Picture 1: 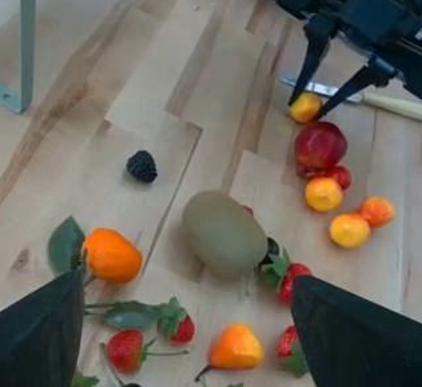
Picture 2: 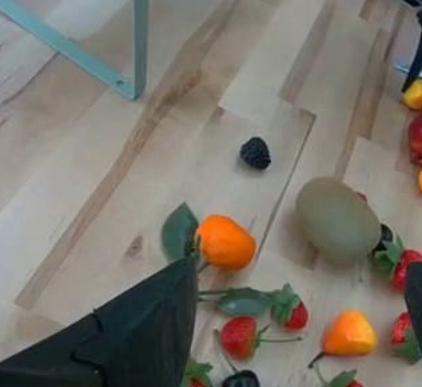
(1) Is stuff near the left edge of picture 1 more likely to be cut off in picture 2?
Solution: no
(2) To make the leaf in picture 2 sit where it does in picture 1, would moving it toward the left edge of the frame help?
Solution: yes
